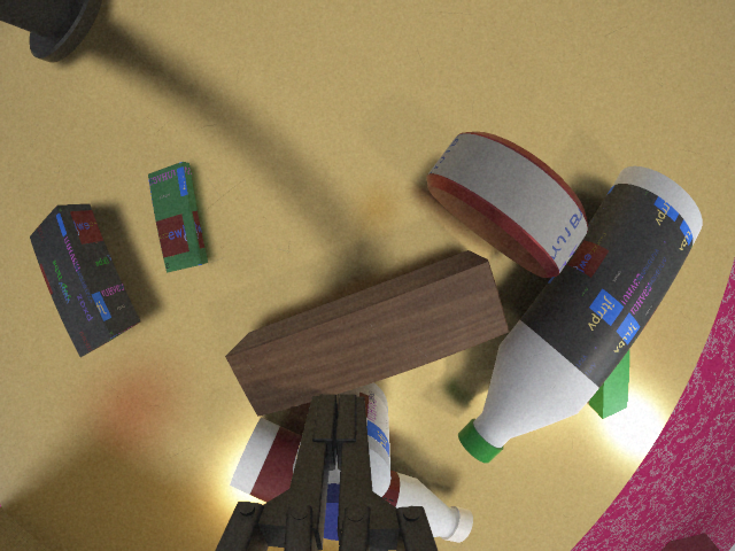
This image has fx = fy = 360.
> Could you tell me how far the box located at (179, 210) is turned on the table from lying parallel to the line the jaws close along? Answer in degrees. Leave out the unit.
80
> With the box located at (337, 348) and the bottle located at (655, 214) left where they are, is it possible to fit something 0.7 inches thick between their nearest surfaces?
No.
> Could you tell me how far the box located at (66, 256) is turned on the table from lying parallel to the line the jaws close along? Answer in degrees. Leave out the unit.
64
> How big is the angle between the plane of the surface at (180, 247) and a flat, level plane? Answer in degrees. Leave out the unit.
0
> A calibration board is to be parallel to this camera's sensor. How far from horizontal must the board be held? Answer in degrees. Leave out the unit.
11
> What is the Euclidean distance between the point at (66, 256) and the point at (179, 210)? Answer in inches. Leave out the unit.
3.9
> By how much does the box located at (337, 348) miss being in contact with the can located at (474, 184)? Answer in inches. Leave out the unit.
0.4
